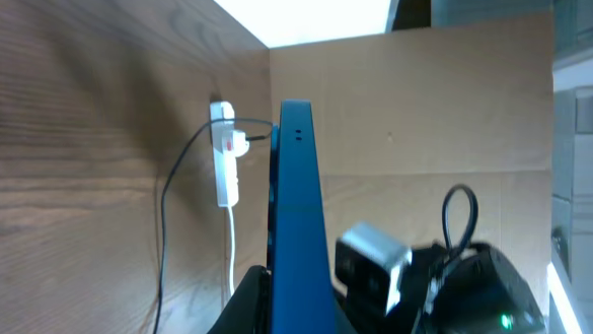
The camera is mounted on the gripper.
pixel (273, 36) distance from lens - 89.8 cm.
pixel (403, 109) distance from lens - 92.4 cm.
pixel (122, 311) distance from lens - 38.6 cm.
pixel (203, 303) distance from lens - 58.0 cm.
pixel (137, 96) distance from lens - 42.4 cm.
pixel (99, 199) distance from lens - 35.8 cm.
